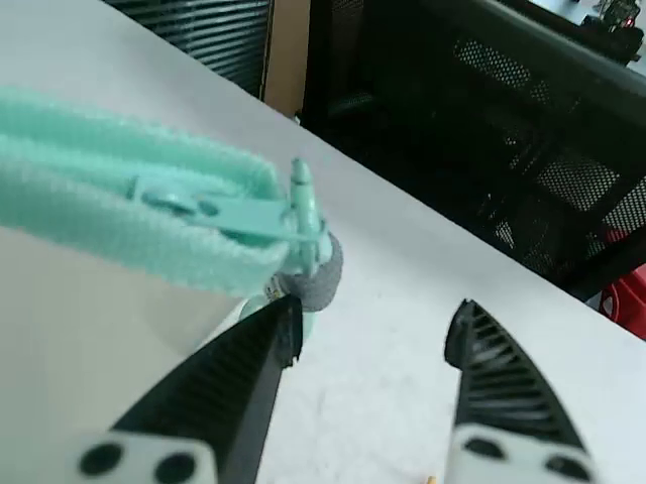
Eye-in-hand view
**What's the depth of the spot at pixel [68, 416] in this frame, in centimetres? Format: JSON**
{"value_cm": 23.3}

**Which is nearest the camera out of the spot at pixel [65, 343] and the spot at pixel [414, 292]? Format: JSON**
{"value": "spot at pixel [65, 343]"}

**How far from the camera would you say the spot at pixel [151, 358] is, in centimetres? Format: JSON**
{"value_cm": 26.6}

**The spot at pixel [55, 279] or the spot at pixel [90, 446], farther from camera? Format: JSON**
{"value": "spot at pixel [55, 279]"}

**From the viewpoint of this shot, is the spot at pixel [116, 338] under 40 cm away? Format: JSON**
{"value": true}

